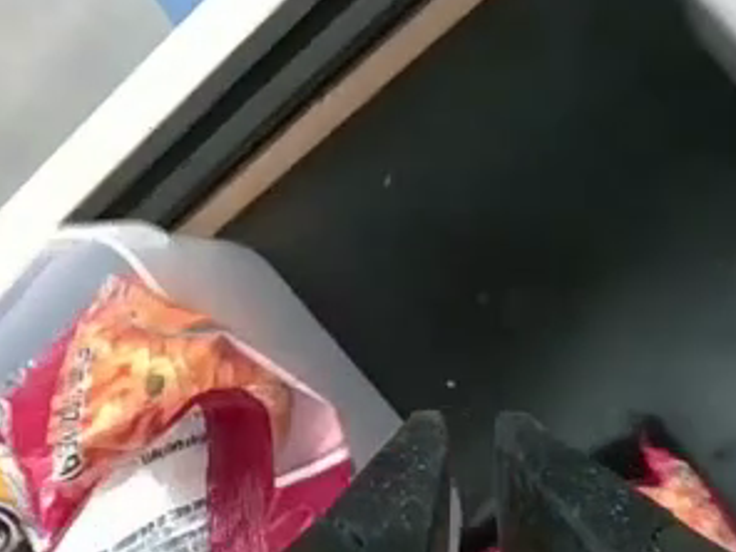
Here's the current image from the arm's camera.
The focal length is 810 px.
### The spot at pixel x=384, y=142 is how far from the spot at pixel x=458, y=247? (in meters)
0.034 m

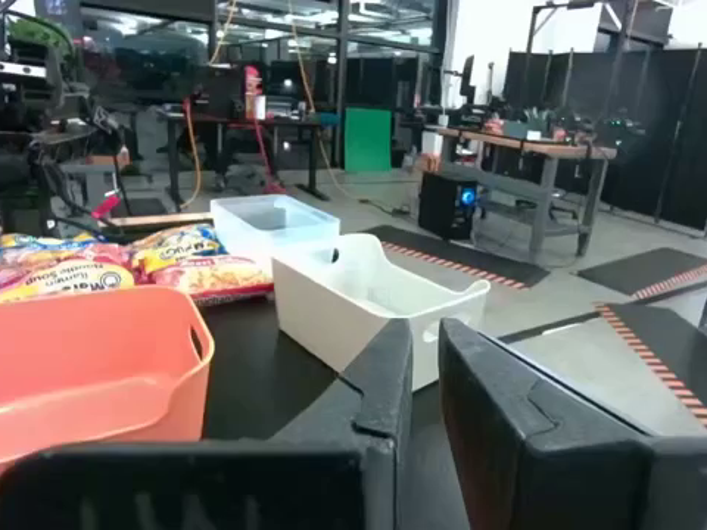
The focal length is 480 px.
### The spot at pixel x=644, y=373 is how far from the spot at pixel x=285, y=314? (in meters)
2.010 m

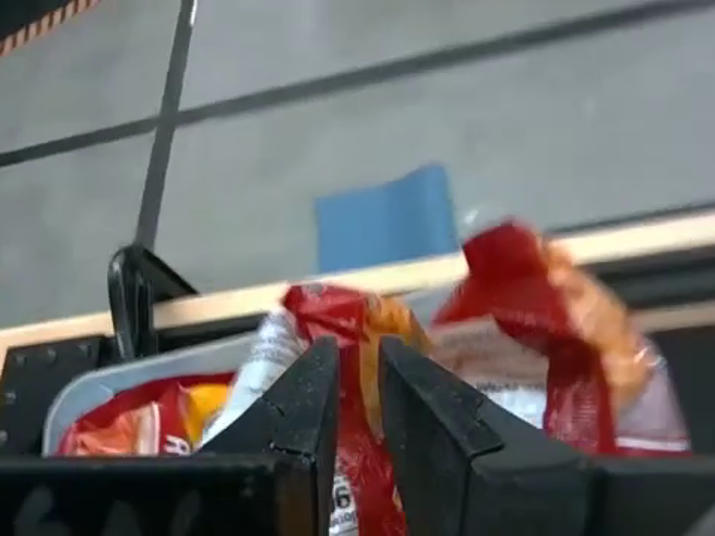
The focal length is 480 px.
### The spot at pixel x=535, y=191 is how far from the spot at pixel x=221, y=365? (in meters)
1.135 m

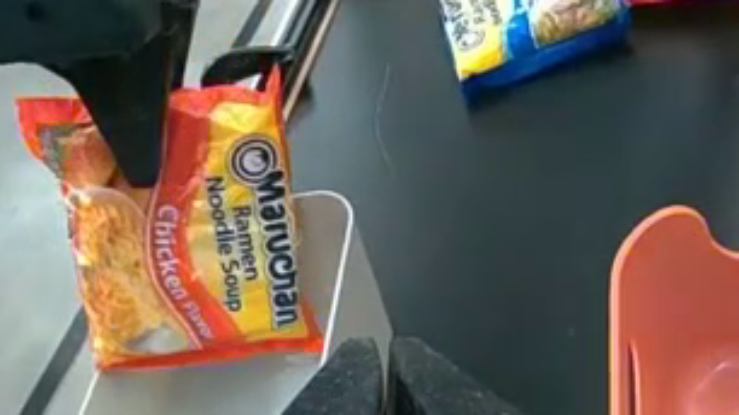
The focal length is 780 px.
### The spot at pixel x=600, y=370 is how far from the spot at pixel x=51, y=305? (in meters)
1.924 m

